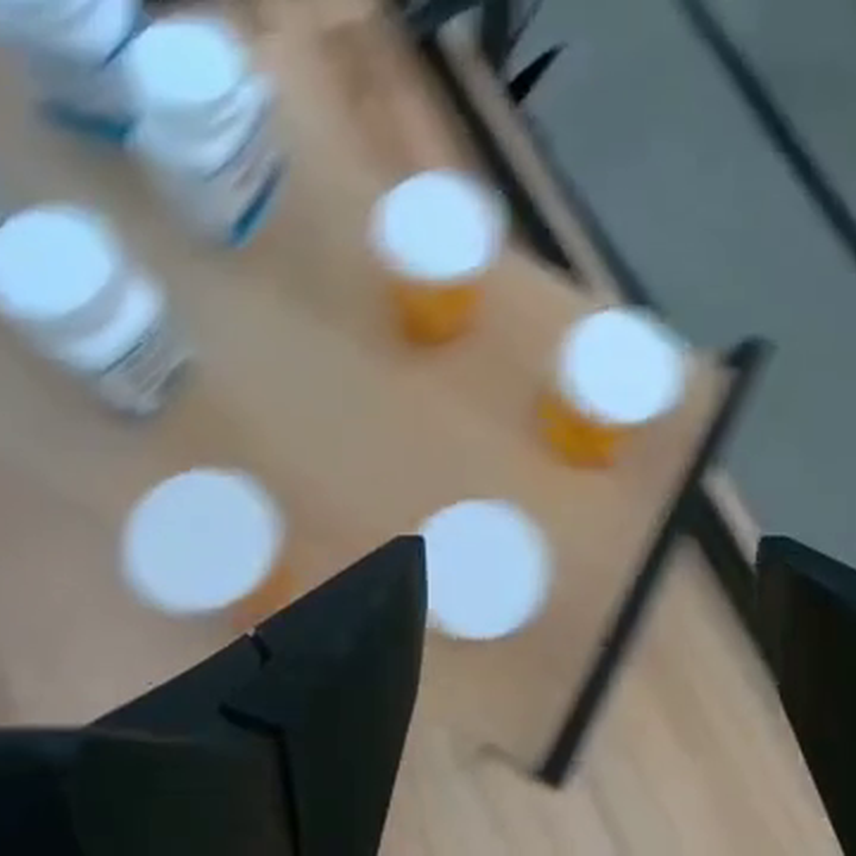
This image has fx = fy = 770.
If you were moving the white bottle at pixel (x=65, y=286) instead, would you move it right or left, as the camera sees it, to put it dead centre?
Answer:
Right.
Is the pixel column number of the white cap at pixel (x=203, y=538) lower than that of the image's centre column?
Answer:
Yes.
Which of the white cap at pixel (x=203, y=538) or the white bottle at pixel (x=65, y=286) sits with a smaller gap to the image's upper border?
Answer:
The white bottle.
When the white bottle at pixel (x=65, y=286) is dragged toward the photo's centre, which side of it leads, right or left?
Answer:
Right.
